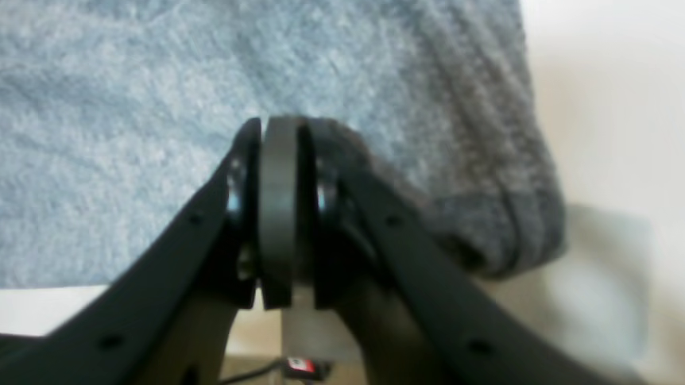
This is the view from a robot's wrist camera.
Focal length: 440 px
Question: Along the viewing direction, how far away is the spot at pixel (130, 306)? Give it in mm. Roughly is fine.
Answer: 60

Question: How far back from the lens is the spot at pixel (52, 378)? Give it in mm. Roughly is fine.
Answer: 47

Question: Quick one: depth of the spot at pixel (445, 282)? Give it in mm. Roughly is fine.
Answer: 70

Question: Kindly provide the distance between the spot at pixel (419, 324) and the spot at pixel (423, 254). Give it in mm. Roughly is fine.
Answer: 16

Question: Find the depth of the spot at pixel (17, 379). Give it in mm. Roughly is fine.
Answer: 47

